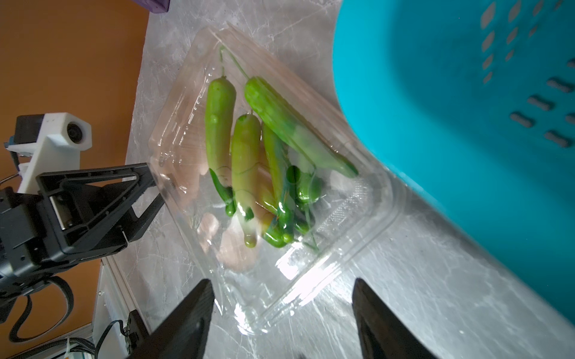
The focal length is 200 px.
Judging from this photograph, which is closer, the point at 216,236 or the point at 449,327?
the point at 449,327

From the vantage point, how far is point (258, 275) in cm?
20.6

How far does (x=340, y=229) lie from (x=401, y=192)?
50mm

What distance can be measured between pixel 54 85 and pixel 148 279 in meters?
0.352

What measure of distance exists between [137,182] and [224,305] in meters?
0.159

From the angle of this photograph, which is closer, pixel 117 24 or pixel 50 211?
pixel 50 211

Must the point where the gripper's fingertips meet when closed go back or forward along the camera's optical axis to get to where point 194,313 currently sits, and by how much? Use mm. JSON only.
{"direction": "back", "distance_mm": 19}

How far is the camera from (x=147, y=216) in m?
0.224

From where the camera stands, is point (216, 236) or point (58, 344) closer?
point (216, 236)

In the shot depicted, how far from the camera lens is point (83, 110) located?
1.240 ft

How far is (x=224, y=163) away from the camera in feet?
0.522

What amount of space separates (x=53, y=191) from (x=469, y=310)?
30.1cm

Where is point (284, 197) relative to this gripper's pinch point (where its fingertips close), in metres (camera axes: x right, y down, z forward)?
(0.001, -0.037, 0.044)

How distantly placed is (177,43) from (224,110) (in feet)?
0.773

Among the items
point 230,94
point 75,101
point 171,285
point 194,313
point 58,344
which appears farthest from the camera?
point 58,344

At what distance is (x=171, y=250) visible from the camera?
0.310 meters

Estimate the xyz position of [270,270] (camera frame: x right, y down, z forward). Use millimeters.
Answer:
(-11, 87, 197)

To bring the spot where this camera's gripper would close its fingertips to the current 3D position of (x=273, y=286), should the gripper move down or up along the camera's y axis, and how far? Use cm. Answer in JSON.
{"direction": "down", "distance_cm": 4.9}

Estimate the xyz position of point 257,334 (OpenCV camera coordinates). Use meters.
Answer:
(-0.025, 0.152, 0.207)

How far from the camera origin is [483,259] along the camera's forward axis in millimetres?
111

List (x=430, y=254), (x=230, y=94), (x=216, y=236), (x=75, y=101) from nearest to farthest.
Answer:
(x=430, y=254) < (x=230, y=94) < (x=216, y=236) < (x=75, y=101)

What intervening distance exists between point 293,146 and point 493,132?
0.353 feet

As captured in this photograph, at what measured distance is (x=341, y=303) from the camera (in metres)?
0.156

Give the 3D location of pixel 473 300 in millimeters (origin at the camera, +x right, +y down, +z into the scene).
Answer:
(108, 65, 113)

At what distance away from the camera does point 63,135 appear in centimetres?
20.0

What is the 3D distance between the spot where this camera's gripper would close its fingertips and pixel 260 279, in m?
0.122

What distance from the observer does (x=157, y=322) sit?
335 millimetres
